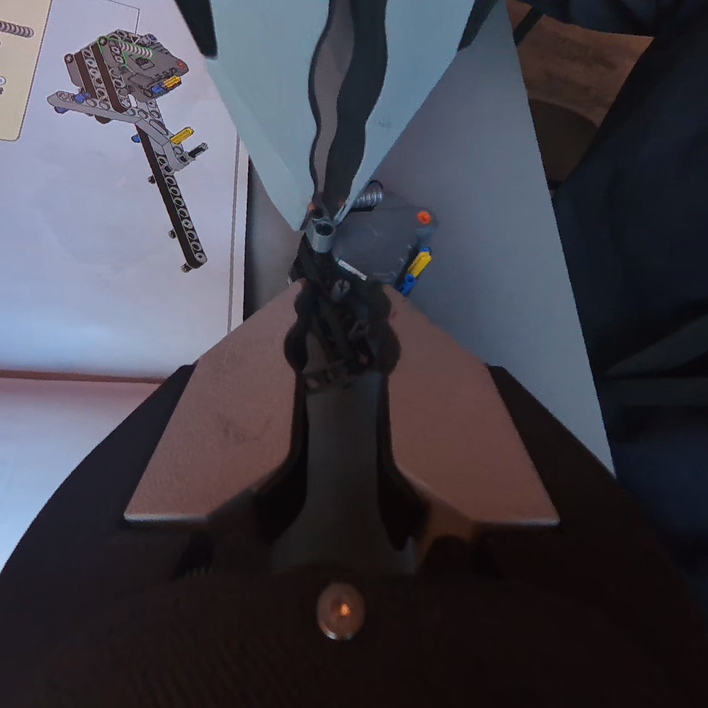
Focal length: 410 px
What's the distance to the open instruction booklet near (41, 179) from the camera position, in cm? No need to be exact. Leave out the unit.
14
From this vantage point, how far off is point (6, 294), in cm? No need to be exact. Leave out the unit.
13
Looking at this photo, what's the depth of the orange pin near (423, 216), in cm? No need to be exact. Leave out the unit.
17
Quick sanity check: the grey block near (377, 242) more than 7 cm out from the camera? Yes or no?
Yes.
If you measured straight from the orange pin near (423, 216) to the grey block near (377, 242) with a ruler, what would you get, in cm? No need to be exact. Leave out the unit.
3
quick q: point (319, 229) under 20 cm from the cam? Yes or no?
Yes.
